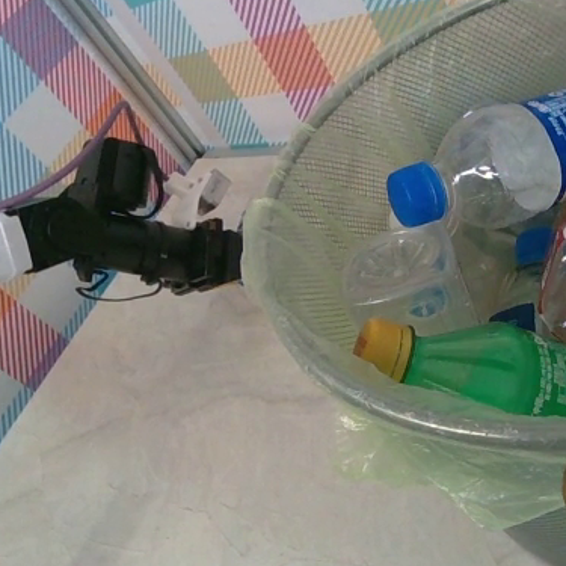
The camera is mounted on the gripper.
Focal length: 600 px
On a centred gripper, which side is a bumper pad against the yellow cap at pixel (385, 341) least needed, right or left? Left.
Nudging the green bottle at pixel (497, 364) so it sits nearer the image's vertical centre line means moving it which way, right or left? Left.
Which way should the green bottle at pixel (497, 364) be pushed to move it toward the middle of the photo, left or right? Left.
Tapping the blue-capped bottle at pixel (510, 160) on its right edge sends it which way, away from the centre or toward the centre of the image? Toward the centre.
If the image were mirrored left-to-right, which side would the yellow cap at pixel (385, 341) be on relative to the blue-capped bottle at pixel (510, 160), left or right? Right.
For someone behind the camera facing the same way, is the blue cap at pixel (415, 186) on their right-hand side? Yes.
